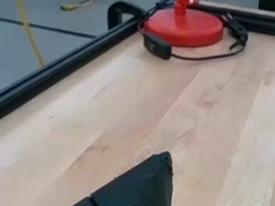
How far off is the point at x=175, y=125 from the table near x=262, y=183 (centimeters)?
about 12.7 centimeters
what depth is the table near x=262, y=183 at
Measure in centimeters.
about 32.0 centimeters
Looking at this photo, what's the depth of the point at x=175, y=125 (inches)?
about 16.2 inches
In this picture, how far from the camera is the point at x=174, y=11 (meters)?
about 0.688 meters
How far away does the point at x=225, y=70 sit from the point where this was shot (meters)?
about 0.536 meters
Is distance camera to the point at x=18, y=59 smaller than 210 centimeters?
no
